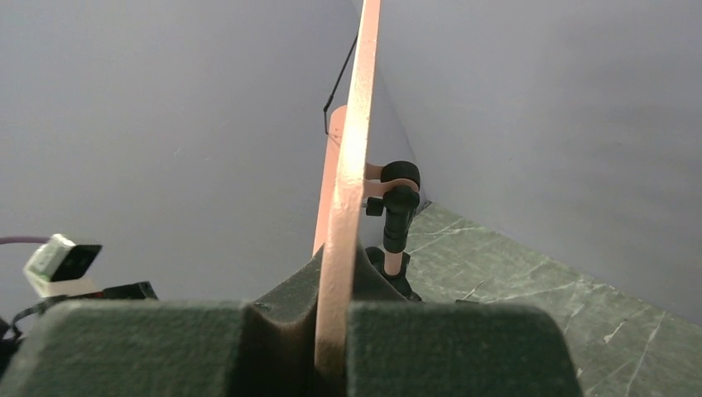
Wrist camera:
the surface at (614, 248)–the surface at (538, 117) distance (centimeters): 24
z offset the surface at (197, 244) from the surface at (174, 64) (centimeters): 10
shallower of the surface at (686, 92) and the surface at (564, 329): surface at (686, 92)
